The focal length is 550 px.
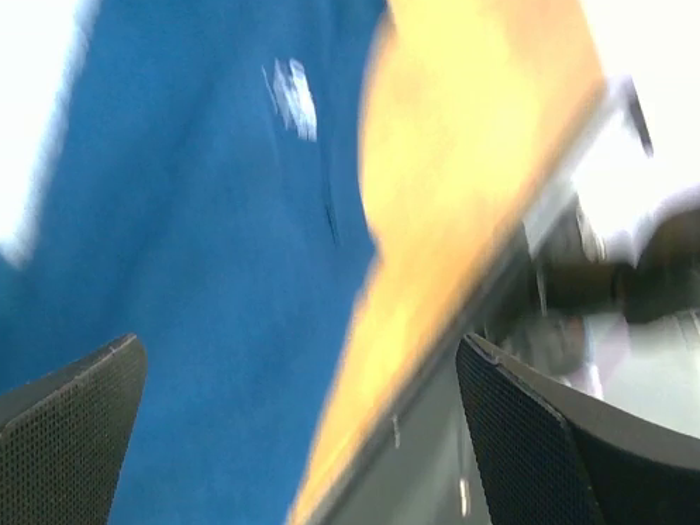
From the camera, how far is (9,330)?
0.589ft

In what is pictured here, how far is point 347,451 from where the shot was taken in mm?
288

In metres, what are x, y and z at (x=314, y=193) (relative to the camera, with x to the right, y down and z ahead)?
(-0.018, -0.035, 0.282)

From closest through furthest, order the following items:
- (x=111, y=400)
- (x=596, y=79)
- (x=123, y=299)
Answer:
(x=111, y=400)
(x=123, y=299)
(x=596, y=79)

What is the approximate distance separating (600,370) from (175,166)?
1.390 feet

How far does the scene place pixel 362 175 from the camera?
311mm

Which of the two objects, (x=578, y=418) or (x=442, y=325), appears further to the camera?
(x=442, y=325)

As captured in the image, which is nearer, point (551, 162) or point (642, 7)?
point (551, 162)

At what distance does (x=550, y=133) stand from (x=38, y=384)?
45.6 cm

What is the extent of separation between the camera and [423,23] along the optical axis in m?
0.362

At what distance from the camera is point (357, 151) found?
309 mm

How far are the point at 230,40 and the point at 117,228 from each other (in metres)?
0.104

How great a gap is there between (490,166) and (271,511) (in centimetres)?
27.9

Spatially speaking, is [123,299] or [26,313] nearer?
[26,313]

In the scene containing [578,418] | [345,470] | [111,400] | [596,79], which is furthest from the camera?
[596,79]

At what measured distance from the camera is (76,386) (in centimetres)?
10.5

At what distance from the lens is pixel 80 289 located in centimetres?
19.8

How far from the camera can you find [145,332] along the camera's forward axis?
0.214 m

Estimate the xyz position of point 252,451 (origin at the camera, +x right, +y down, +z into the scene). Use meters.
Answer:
(-0.044, 0.086, 0.245)

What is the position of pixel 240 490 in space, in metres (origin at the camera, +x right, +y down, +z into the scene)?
(-0.049, 0.101, 0.239)

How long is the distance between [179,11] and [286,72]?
0.059 meters

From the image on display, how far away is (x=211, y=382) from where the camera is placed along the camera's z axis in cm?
23.3

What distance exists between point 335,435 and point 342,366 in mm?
36
